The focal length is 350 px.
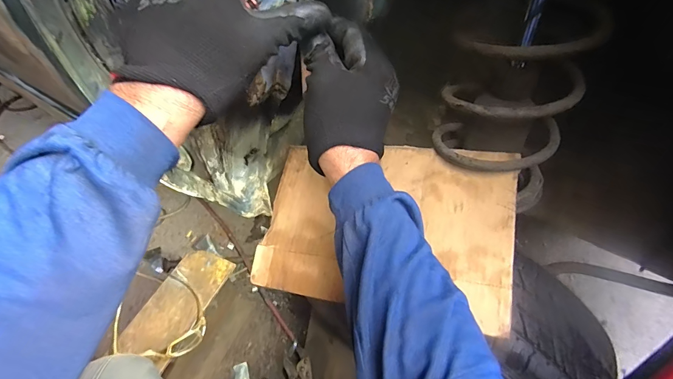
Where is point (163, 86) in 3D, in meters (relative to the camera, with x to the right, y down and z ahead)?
(-0.119, -0.071, 0.239)

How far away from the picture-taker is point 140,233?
0.237 metres

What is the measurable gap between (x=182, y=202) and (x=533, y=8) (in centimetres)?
119.1

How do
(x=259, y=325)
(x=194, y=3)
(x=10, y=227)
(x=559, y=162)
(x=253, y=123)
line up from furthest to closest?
1. (x=259, y=325)
2. (x=559, y=162)
3. (x=253, y=123)
4. (x=194, y=3)
5. (x=10, y=227)

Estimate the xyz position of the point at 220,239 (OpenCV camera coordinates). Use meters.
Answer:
(-0.382, 0.166, 1.143)

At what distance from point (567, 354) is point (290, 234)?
0.348 metres

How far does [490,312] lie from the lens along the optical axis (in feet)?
1.131

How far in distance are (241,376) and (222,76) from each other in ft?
2.777

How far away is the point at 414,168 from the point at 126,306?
3.139 ft

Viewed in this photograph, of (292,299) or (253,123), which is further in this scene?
(292,299)

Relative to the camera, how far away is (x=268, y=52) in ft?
0.909

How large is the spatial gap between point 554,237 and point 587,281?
0.593ft

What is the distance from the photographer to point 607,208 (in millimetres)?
528

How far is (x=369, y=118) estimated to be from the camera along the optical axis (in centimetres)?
30.0

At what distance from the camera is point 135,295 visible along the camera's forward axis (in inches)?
40.08

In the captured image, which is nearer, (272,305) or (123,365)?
(123,365)

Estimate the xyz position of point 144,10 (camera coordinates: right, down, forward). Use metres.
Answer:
(-0.138, -0.129, 0.251)

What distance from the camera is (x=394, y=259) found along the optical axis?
0.897ft

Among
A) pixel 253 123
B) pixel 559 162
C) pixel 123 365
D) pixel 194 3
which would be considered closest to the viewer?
pixel 194 3

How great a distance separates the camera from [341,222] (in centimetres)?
29.7

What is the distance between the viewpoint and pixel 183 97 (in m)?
0.243

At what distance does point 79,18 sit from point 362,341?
51.0 centimetres

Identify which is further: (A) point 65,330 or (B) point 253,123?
(B) point 253,123
